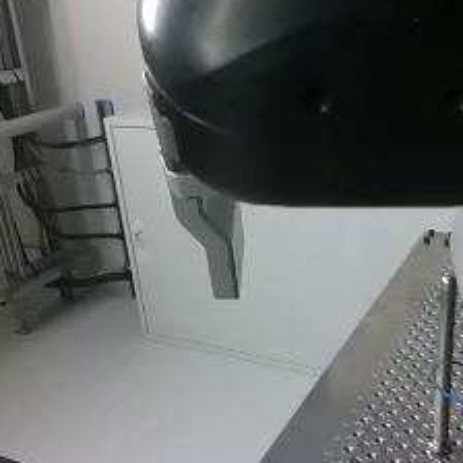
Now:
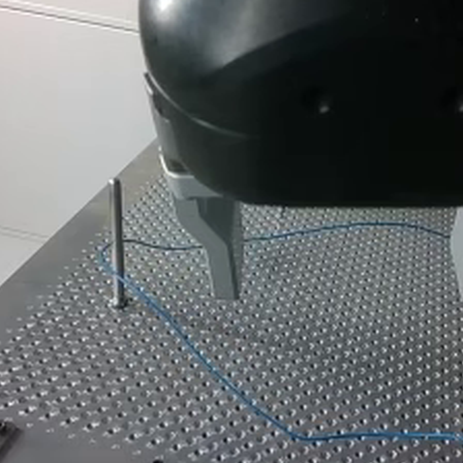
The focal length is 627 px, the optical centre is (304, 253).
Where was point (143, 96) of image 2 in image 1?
hidden
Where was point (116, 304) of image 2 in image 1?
[438, 451]
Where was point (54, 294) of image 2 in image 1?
[355, 434]
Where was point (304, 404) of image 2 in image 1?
out of view
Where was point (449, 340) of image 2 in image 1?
out of view
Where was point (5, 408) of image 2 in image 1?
out of view
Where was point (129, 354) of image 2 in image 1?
out of view
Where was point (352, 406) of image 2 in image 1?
out of view
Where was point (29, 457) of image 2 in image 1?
out of view
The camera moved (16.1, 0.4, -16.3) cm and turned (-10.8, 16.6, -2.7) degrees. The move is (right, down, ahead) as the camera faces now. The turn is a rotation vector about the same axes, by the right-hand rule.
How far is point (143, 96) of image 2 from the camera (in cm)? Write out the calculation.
In image 1: hidden, so can't triangulate
Depth by eye ≈ 158.3 cm
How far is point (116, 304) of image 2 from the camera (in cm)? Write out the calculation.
In image 1: (438, 451)
Lens distortion: small
Corrected for the turn = (438, 451) rotated by (10.8, -16.6, 2.7) degrees = (246, 326)
Parallax in x = 246 - 116 = 130 px
Pixels from centre = 246 - 304 = -58 px
Depth = (focal length · move right - pixels from centre · move ahead) / parallax = (627 · 16.1 - (-58) · (-16.3)) / 130 = (10094.7 - 945.4) / 130 = 9149.3 / 130 = 70.4 cm
